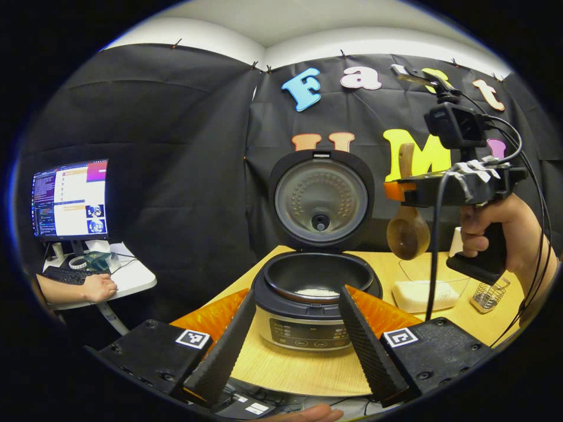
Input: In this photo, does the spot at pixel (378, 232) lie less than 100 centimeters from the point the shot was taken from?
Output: Yes
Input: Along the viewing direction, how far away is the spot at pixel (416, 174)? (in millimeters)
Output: Estimated at 612 millimeters.
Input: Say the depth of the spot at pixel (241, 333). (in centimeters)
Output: 9.4 centimeters from the camera.
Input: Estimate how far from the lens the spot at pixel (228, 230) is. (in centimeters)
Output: 94.8 centimeters.
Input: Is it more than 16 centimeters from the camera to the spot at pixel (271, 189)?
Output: Yes
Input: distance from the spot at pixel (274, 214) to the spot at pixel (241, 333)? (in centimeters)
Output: Around 31.3 centimeters.
